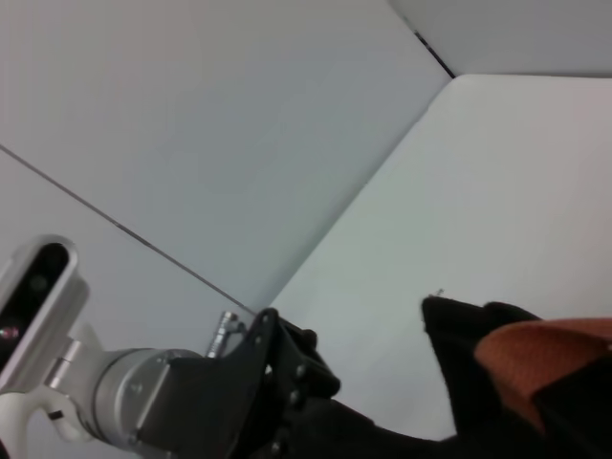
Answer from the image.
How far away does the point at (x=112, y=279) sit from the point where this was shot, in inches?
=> Approximately 27.2 inches.
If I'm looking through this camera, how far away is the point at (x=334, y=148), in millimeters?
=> Looks like 766 millimeters.
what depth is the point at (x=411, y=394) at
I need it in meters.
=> About 0.482 meters.
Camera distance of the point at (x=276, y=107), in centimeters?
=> Approximately 72.1 centimeters.
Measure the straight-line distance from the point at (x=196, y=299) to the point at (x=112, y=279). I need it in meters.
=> It's about 0.107 meters.
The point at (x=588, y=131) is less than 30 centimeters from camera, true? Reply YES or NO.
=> NO.
